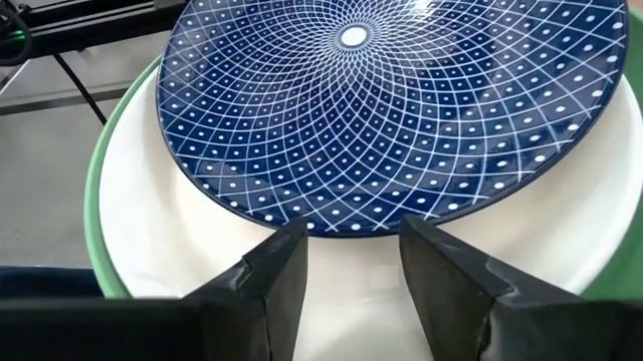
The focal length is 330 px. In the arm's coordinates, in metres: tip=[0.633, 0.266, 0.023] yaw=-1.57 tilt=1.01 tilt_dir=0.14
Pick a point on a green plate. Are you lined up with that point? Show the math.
Green plate: pixel (92, 203)
Spot straight below the gripper: (360, 262)
Gap right in the picture ≈ -0.114 m
Gap up in the picture ≈ 0.027 m
Picture right, in the arm's axes = (cos(yaw), sin(yaw)) = (cos(-1.57), sin(-1.57)) = (0.001, -1.000)
Picture up, in the arm's axes = (-sin(yaw), cos(yaw)) = (1.000, 0.001)
Move = gap right · picture right + gap up · picture up = -0.114 · (0.001, -1.000) + 0.027 · (1.000, 0.001) = (0.027, 0.114) m
New position = tip + move = (0.633, 0.266) + (0.027, 0.114) = (0.660, 0.380) m
Length of the move = √(0.027² + 0.114²) = 0.117 m
Lined up (within 0.02 m)? 0.117 ≥ 0.02, so no
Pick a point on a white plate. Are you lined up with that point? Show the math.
White plate: pixel (201, 241)
Spot straight below the gripper: (360, 262)
Gap right in the picture ≈ -0.070 m
Gap up in the picture ≈ 0.015 m
Picture right, in the arm's axes = (cos(yaw), sin(yaw)) = (cos(-1.57), sin(-1.57)) = (0.001, -1.000)
Picture up, in the arm's axes = (-sin(yaw), cos(yaw)) = (1.000, 0.001)
Move = gap right · picture right + gap up · picture up = -0.070 · (0.001, -1.000) + 0.015 · (1.000, 0.001) = (0.015, 0.070) m
New position = tip + move = (0.633, 0.266) + (0.015, 0.070) = (0.648, 0.336) m
Length of the move = √(0.015² + 0.070²) = 0.072 m
Lined up (within 0.02 m)? 0.072 ≥ 0.02, so no
